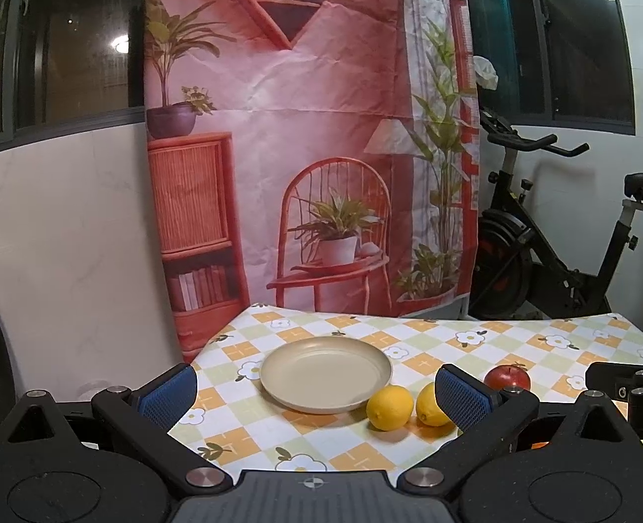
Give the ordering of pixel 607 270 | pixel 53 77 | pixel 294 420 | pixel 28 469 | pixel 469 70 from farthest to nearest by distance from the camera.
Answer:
pixel 469 70 → pixel 607 270 → pixel 53 77 → pixel 294 420 → pixel 28 469

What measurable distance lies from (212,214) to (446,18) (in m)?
1.189

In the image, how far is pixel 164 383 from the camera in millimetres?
111

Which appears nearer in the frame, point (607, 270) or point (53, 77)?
point (53, 77)

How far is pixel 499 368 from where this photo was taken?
449 millimetres

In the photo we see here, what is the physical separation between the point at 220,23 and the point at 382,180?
705 mm

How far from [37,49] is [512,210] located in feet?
6.591

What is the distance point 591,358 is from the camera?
0.523 m

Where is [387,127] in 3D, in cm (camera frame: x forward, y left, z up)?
(116.3, -21.7, 44.2)

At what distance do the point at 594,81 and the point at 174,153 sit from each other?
5.952ft

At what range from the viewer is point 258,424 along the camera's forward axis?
45.1cm

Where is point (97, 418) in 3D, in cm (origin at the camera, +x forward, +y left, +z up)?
(7.9, 6.0, -4.1)

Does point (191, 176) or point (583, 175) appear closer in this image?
point (191, 176)

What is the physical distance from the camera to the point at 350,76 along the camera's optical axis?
1049 millimetres

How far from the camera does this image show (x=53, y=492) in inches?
1.69

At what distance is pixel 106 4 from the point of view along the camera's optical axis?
96.4cm

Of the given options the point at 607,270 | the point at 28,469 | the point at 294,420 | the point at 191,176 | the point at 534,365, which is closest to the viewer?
the point at 28,469

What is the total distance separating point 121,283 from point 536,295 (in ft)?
5.364

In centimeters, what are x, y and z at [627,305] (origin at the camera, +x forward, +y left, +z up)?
(122.8, -136.4, -17.2)

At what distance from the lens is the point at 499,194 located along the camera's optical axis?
1.491 meters

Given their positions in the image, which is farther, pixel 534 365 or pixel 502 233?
pixel 502 233

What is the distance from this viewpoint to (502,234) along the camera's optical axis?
1.486 m

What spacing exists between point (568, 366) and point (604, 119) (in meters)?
1.451
